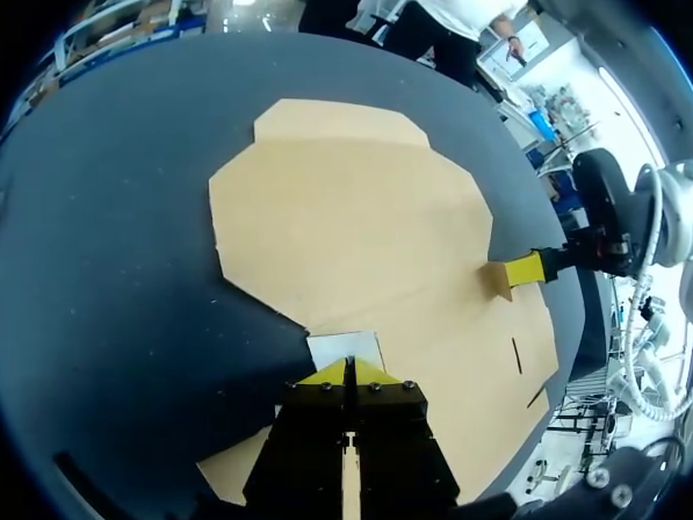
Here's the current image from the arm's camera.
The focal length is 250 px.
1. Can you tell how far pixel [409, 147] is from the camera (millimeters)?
Somewhere near 227 millimeters.
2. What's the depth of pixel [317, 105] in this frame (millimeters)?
198 millimeters from the camera.
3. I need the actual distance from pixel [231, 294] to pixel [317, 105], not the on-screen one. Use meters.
Looks like 0.19 meters.
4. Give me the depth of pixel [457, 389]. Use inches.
Roughly 6 inches from the viewpoint.
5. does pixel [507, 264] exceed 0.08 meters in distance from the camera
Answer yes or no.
yes
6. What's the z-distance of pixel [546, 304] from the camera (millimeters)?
Looks like 265 millimeters.
